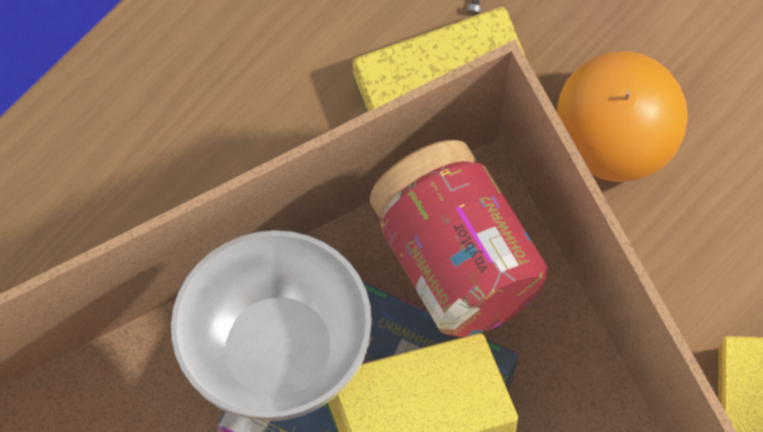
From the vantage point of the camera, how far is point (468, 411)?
1.660 m

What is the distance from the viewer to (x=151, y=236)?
5.424ft

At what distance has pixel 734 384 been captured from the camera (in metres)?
1.761

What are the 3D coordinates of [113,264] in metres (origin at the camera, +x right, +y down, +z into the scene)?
(-0.151, 0.027, 1.667)

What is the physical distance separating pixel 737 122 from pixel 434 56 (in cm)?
19.5

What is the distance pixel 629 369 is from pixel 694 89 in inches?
7.36

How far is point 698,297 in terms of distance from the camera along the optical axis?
1.808 metres

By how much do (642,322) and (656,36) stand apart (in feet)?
0.802

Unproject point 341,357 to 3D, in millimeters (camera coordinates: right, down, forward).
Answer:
(-23, 80, 1670)

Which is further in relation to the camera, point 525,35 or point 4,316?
point 525,35

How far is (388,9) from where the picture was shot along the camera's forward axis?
1.857m

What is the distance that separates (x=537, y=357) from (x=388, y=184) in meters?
0.178

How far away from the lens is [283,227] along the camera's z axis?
1.774m

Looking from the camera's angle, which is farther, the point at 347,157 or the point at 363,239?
the point at 363,239

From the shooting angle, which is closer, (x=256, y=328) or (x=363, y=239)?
(x=256, y=328)

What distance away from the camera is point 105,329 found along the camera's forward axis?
1787 millimetres

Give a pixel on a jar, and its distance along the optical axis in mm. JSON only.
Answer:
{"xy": [457, 238], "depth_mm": 1655}

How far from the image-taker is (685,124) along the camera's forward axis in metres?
1.790
